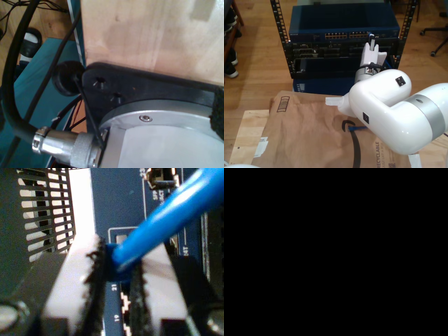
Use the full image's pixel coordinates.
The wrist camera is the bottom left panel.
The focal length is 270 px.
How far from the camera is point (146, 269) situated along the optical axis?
0.267 feet

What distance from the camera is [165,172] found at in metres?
0.110

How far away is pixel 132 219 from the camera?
11.7cm

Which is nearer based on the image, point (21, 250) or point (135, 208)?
point (135, 208)

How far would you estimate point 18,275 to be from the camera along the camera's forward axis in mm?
353

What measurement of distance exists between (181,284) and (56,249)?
411 mm

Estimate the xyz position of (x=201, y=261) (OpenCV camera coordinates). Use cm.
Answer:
(3.8, 0.4, 11.5)

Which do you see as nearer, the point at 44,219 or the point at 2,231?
the point at 2,231

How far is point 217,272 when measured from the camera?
10.6cm

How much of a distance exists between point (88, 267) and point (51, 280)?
0.038 ft

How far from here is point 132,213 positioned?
116mm

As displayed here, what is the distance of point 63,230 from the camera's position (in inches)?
20.46

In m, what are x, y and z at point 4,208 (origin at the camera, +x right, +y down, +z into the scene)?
(-0.126, -0.051, 0.329)

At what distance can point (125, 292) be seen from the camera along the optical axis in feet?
0.404

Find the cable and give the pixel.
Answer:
[182, 199]

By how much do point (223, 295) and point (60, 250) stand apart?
1.350 feet

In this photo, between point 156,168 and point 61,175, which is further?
point 61,175
